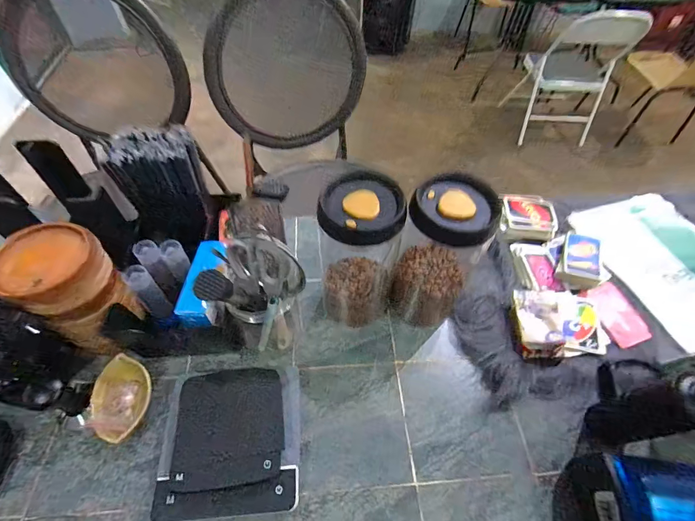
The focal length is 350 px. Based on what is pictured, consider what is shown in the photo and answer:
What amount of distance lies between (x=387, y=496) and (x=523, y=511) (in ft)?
0.523

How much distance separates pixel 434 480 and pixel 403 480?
0.126 ft

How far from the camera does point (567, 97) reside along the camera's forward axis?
231.4 centimetres

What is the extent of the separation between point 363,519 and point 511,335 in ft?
1.010

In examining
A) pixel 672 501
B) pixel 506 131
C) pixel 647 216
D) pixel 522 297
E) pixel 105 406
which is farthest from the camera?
pixel 506 131

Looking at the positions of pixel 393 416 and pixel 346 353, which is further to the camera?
pixel 346 353

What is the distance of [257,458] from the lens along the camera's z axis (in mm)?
403

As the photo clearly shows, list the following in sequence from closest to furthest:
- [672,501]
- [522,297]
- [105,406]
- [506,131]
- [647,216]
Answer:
[672,501] → [105,406] → [522,297] → [647,216] → [506,131]

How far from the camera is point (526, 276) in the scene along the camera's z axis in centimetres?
56.7

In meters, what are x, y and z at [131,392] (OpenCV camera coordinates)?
(-0.273, 0.167, 0.437)

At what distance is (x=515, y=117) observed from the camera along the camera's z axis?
2249 mm

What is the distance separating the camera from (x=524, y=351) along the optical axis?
48.6 cm

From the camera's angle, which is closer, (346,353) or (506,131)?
(346,353)

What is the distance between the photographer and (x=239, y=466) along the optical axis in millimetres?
399

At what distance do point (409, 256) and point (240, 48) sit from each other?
0.804m

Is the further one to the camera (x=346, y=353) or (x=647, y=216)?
(x=647, y=216)

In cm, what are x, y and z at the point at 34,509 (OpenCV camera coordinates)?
(-35.1, 28.0, 38.7)

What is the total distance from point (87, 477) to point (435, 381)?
0.444m

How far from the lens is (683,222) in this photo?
640 mm

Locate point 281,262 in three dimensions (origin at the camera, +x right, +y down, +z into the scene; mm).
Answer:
(-73, 3, 378)

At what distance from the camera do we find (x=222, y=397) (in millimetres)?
428

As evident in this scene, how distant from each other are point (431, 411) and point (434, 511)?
0.109 metres

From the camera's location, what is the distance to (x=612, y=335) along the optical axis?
512 millimetres
